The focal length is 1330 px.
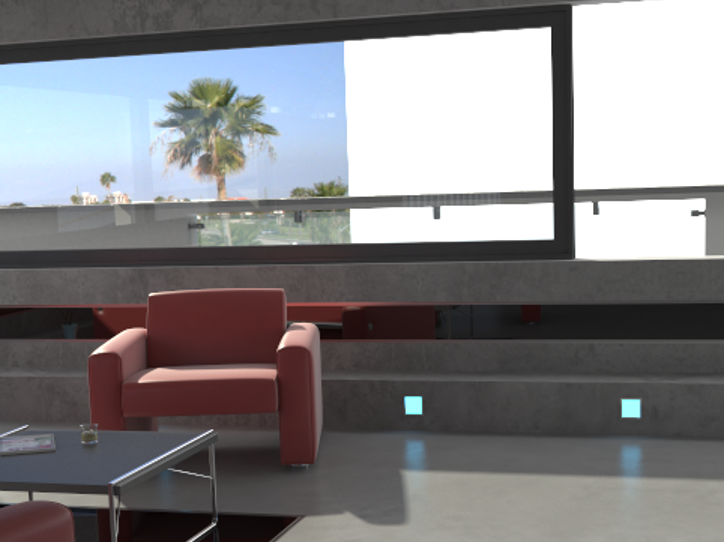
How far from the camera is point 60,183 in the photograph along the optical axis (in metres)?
9.03

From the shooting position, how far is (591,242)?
34.0 feet

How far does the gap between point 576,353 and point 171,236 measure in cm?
277

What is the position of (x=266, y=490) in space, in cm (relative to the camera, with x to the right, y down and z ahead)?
(-47, 108, 652)

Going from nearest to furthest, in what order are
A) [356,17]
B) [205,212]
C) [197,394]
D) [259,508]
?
1. [259,508]
2. [197,394]
3. [356,17]
4. [205,212]

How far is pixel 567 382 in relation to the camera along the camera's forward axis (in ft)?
25.1

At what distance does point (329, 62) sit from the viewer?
27.8 ft

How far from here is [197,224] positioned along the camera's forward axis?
346 inches

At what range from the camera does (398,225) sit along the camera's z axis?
843 cm

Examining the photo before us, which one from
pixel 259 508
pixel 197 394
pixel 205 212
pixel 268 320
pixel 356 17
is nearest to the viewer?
pixel 259 508

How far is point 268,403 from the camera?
6797 millimetres

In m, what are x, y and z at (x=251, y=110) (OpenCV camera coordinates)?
(-0.71, -1.03, 8.62)

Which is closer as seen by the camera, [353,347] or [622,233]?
[353,347]

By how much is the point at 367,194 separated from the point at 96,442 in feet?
10.6

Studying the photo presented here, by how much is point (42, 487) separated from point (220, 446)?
266 cm

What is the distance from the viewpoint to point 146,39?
8.69 metres

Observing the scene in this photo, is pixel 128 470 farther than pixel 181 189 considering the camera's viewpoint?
No

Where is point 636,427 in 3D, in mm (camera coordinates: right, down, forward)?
(1555, 888, 7564)

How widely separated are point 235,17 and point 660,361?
334 centimetres

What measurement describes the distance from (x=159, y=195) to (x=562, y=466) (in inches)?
136

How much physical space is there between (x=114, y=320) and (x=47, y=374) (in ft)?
1.87

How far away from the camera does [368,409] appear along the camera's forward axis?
7.97 metres

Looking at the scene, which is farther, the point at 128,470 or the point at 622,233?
the point at 622,233
